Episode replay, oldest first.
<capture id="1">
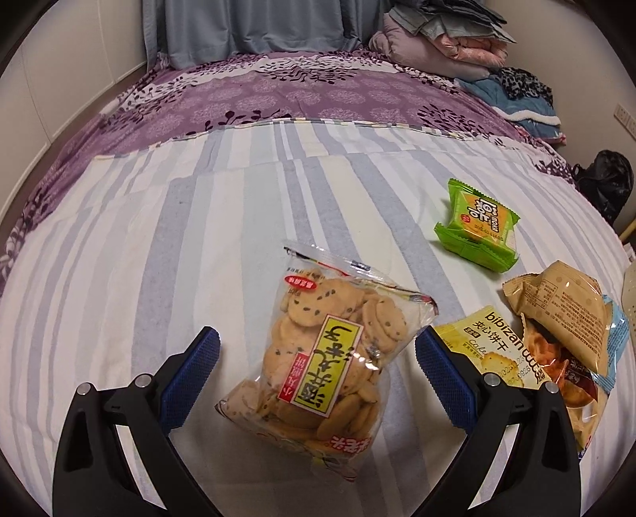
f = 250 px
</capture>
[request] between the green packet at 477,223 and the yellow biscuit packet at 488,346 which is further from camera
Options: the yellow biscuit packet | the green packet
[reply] the green packet
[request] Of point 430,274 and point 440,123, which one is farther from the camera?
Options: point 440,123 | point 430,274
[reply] point 440,123
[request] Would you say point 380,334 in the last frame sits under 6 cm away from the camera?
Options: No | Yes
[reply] No
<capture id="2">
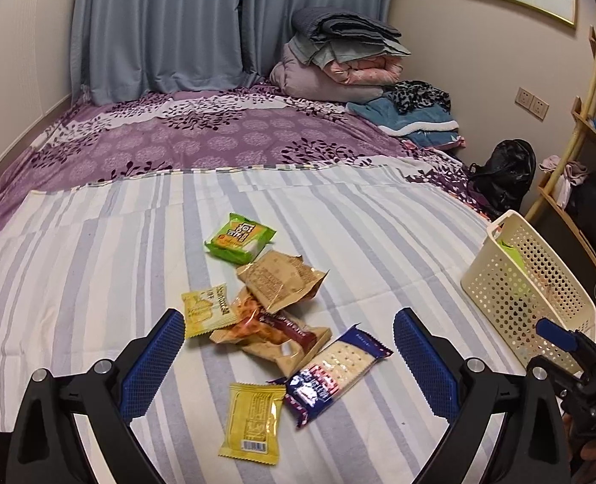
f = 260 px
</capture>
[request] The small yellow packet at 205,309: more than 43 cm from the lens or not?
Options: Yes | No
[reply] No
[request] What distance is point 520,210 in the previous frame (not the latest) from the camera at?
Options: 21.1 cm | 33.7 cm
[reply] 21.1 cm
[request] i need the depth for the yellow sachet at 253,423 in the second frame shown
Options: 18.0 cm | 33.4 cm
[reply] 18.0 cm
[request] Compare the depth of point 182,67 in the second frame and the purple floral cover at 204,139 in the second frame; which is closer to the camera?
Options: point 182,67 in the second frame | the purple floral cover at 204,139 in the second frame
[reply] the purple floral cover at 204,139 in the second frame
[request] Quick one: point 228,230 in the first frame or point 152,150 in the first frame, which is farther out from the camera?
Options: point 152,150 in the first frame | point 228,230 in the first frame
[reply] point 152,150 in the first frame
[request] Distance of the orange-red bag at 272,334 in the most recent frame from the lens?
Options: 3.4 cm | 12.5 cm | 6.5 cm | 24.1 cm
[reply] 24.1 cm
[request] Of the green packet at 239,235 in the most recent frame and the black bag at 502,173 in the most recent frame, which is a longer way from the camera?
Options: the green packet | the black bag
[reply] the black bag
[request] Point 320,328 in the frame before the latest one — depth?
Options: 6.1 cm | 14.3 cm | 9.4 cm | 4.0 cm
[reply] 9.4 cm
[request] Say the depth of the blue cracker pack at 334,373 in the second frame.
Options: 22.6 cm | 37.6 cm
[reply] 22.6 cm
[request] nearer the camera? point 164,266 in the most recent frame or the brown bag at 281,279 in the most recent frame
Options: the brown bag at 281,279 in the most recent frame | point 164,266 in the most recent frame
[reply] the brown bag at 281,279 in the most recent frame
